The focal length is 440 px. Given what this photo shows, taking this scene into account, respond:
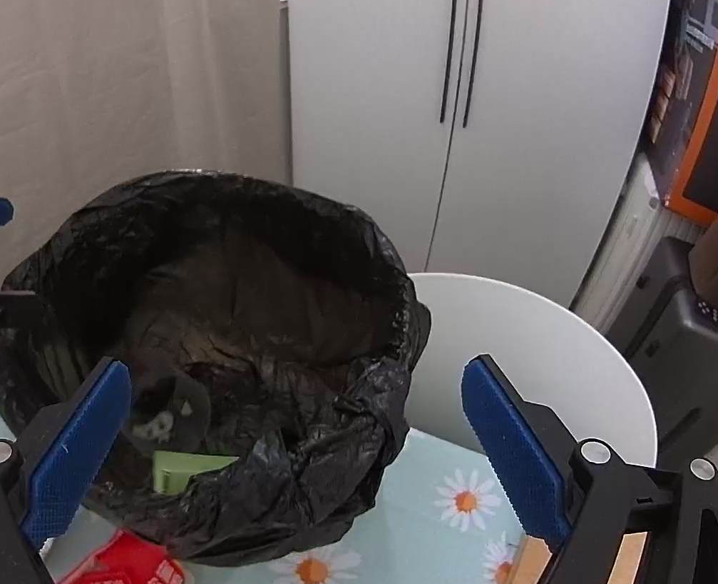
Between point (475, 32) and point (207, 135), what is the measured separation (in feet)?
2.315

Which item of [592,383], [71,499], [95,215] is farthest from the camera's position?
[592,383]

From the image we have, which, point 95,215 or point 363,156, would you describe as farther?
point 363,156

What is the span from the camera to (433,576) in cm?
28.2

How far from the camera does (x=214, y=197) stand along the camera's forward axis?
30.6 centimetres

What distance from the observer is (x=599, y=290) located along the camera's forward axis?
44.26 inches

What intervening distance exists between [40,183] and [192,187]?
512 mm

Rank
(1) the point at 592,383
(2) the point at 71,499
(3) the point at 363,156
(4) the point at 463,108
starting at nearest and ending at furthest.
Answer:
(2) the point at 71,499
(1) the point at 592,383
(4) the point at 463,108
(3) the point at 363,156

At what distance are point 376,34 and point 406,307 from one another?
1025 mm

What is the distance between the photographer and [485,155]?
1.117 metres

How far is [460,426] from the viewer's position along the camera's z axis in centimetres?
41.0

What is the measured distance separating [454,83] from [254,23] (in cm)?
53.7

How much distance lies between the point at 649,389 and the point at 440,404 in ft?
2.061

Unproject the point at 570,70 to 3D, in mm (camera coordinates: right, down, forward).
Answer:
(533, -504, 872)

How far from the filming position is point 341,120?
48.04 inches

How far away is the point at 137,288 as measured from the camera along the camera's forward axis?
1.085 ft

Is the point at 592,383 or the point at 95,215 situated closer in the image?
the point at 95,215

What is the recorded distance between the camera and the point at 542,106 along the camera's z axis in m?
0.963

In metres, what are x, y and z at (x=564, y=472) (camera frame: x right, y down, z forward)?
(0.041, 0.035, 0.073)

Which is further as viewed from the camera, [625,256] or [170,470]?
[625,256]

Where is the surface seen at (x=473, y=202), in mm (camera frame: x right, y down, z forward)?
(335, -250, 1226)

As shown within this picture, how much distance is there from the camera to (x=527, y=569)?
270 mm

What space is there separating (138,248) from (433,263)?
47.50 inches
